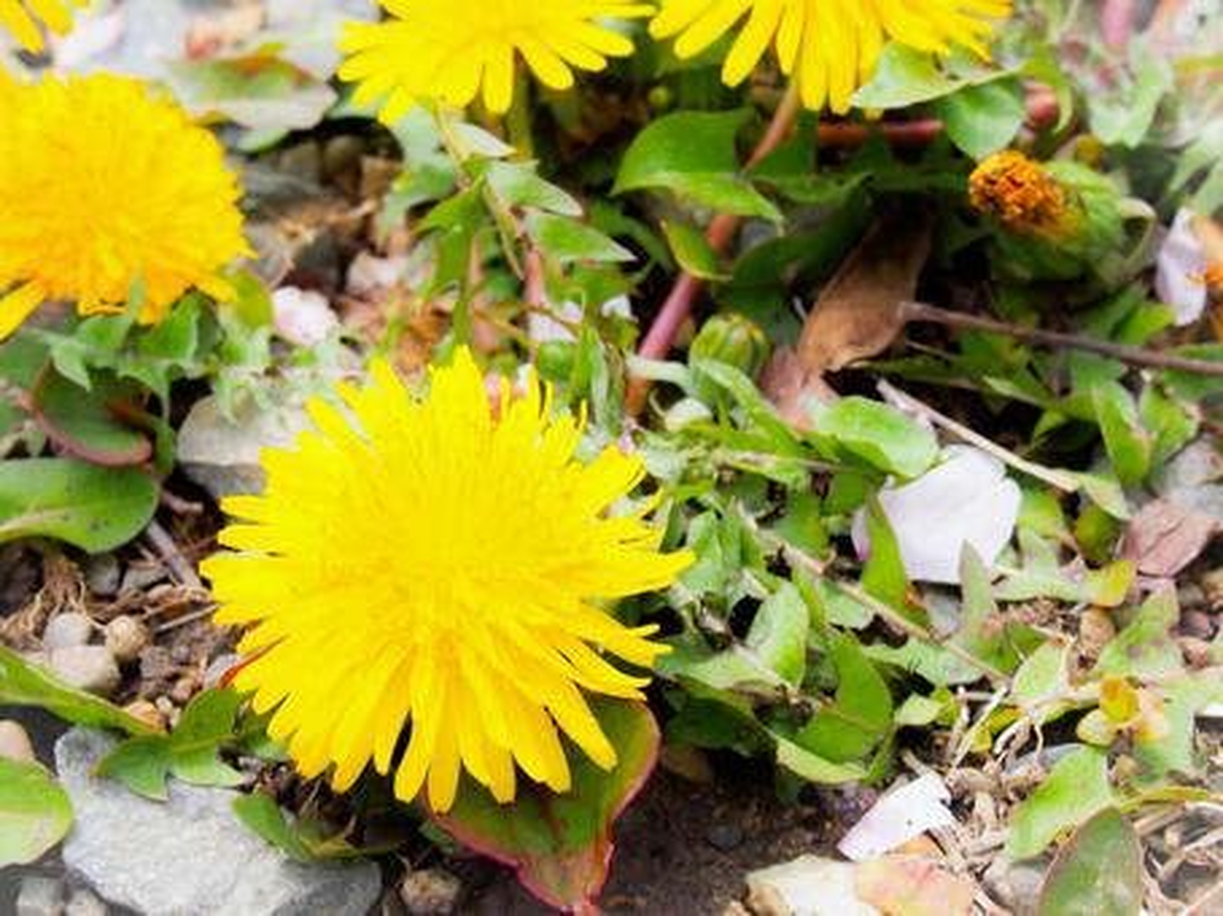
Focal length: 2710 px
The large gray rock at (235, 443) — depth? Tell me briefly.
0.268 m from the camera.

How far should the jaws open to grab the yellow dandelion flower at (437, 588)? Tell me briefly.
Probably around 0.039 m.

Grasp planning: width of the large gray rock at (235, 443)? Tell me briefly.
Around 0.013 m, I'd say.

